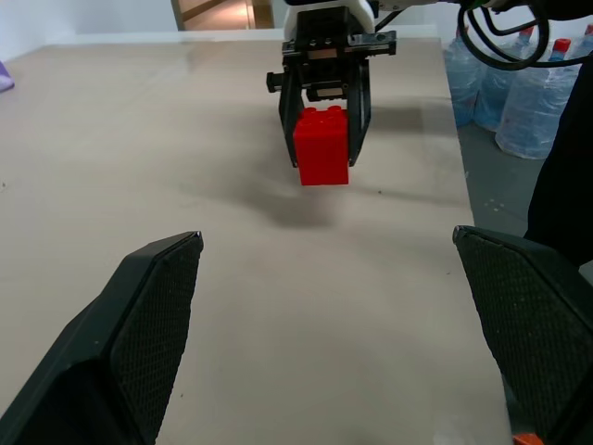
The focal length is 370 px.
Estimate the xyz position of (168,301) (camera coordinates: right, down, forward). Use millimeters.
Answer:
(-27, 16, 75)

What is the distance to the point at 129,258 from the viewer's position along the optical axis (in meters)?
0.076

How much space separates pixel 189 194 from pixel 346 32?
164 millimetres

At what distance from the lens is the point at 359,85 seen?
0.777 feet

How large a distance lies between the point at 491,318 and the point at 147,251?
0.259ft

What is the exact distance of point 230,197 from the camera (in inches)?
11.14

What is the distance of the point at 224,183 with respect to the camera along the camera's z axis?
11.69 inches

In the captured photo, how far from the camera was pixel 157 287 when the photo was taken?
0.071 metres

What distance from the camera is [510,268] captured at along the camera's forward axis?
7.6 centimetres

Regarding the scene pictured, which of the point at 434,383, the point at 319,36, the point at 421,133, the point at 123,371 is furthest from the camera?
the point at 421,133

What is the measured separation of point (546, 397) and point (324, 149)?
17.3cm

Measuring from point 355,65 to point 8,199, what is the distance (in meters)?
0.305

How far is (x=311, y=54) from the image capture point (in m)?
0.245

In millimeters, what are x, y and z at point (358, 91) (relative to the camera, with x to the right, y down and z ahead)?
(38, -84, 234)

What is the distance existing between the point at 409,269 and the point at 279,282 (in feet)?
0.250

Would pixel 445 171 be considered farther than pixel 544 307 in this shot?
Yes

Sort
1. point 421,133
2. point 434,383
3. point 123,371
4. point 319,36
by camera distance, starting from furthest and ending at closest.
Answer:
point 421,133 > point 319,36 > point 434,383 > point 123,371

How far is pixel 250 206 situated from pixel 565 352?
22.9 cm

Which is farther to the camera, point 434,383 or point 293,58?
point 293,58

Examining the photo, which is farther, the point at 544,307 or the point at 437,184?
the point at 437,184

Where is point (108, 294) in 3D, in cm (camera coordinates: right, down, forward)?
(-3.5, 1.3, 6.6)

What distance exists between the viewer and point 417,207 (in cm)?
25.8

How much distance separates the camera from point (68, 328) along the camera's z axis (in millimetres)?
62
